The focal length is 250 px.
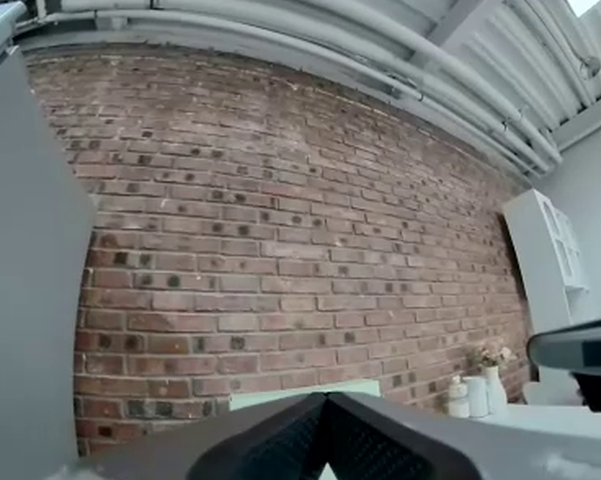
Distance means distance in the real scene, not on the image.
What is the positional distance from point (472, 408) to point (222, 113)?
150.3 centimetres

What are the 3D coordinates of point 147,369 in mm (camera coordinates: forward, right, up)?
(541, -405, -329)

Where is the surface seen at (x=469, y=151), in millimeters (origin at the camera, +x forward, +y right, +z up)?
(1640, 1291, 721)

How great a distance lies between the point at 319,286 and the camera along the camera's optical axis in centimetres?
79.6

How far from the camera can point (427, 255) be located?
102.2 centimetres

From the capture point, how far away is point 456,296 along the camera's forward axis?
996 millimetres

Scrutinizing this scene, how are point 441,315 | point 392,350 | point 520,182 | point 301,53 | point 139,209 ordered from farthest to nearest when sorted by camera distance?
point 520,182 > point 301,53 > point 441,315 > point 392,350 > point 139,209

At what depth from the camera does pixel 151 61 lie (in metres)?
0.951

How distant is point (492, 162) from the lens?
5.806 feet

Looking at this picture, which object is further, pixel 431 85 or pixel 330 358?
pixel 431 85

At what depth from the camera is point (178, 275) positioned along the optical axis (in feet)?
2.185

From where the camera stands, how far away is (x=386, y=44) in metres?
1.347

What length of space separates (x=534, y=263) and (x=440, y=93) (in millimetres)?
1193

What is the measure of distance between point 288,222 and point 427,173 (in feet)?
2.979

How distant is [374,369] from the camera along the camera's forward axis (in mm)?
738

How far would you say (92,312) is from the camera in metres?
0.545

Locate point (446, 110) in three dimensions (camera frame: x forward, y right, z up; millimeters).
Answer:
(1407, 949, 887)

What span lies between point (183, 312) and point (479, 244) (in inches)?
58.23

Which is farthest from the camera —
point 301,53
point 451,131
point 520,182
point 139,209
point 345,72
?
point 520,182

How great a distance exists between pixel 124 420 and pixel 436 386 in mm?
1051

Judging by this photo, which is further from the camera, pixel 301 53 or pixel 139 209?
pixel 301 53

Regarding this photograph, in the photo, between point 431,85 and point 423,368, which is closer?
point 423,368

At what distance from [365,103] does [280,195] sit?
35.24 inches
